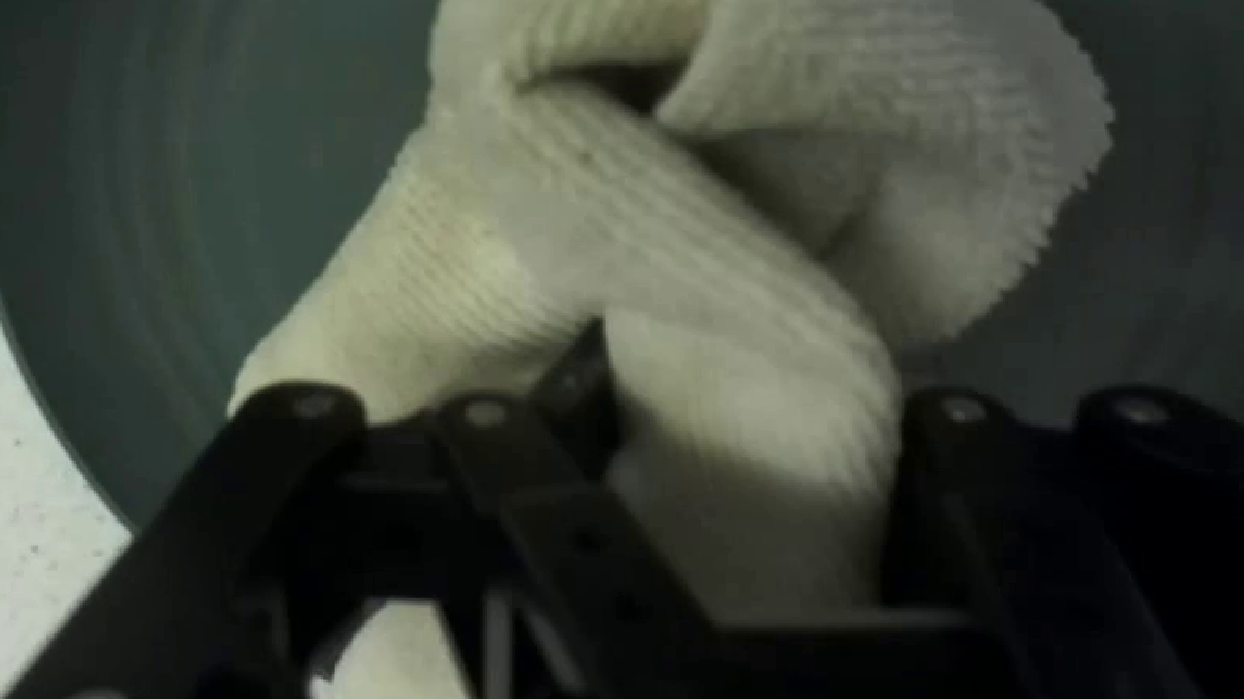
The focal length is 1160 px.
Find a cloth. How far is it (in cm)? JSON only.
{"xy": [753, 151], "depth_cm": 13.6}
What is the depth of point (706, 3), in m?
0.125
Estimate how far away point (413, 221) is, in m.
0.149
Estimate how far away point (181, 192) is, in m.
0.237
